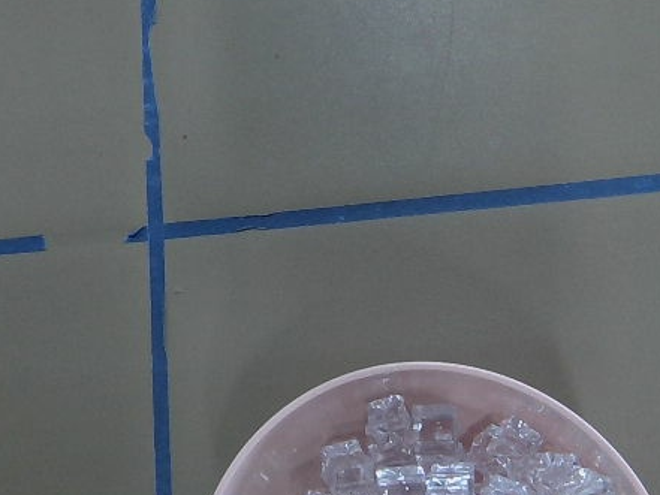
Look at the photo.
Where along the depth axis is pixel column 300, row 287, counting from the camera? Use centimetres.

41 cm

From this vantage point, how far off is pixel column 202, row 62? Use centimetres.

43 cm

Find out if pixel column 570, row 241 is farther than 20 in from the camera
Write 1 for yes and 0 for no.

0

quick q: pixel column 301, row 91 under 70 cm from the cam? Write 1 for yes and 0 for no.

1

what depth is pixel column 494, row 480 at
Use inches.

13 in

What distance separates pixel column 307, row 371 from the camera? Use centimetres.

40 cm

